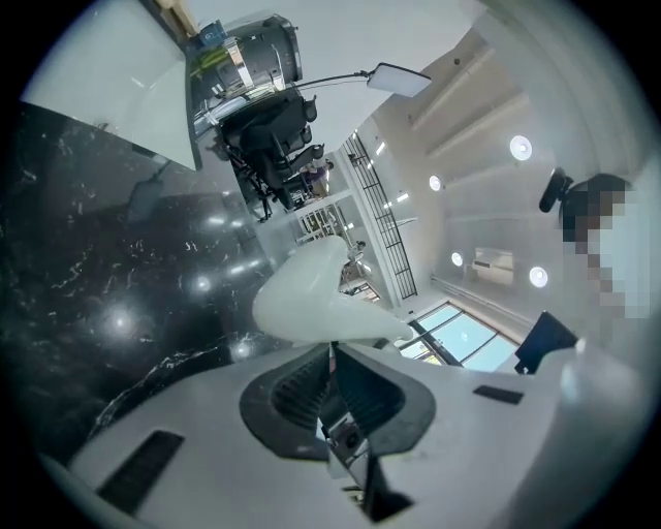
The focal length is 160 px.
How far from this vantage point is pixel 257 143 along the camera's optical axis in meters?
1.11

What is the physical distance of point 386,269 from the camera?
687.9 centimetres

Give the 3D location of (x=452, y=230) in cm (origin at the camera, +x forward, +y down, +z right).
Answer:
(599.5, -160.5, 542.4)

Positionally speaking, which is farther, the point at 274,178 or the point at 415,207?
the point at 415,207

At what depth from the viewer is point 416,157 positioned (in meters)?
5.67

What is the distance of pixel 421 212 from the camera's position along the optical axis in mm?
6359

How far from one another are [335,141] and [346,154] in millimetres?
2720

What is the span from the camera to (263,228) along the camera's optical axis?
2.04 metres

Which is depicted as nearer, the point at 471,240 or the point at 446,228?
the point at 471,240

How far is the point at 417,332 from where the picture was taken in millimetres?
5294

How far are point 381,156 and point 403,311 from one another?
713.9 centimetres

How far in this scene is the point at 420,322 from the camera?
572.0 centimetres

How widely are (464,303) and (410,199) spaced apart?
193.53 inches

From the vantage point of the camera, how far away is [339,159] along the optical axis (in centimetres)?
586.0

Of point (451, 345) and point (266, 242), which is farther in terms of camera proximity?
point (451, 345)

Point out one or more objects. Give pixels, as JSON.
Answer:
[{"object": "white sink", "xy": [113, 93]}]

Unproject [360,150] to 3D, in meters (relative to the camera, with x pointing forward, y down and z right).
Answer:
(6.205, -5.389, 1.266)

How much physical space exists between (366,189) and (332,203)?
167.4 cm
